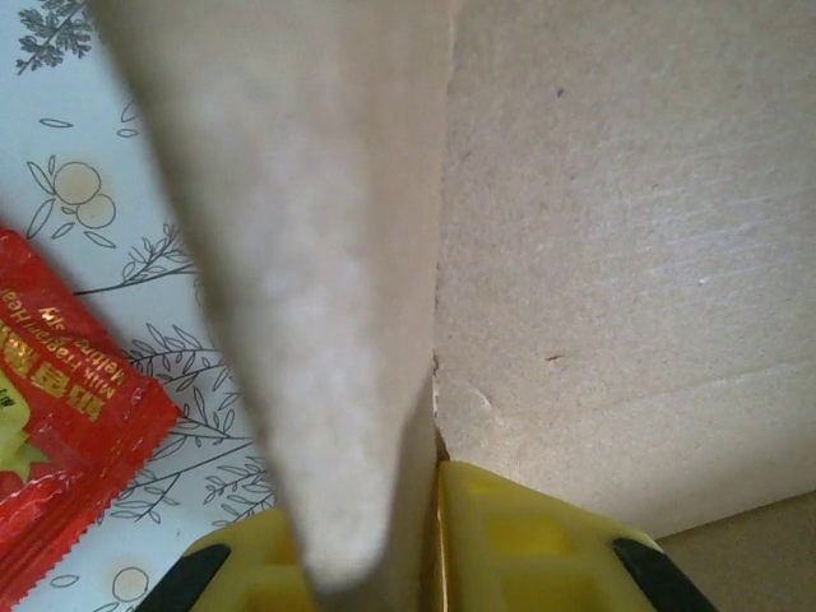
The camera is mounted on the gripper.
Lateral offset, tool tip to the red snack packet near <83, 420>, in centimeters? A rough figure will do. left 7
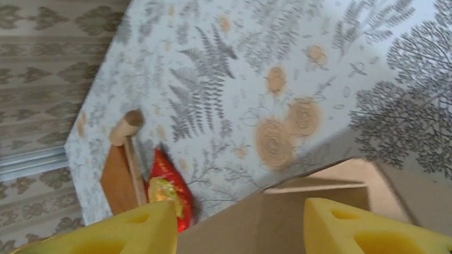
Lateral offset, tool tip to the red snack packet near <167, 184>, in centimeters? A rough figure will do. left 8
